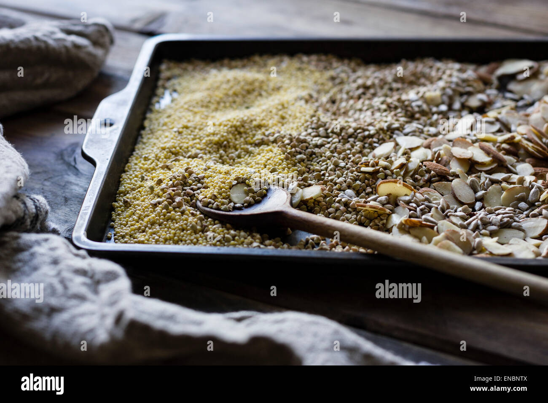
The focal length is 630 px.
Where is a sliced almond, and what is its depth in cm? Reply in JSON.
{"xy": [394, 188], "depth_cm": 34.1}
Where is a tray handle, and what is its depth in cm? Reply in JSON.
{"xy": [106, 129], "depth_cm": 36.4}
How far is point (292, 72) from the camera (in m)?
0.451
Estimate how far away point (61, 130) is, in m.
0.406
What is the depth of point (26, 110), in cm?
41.5
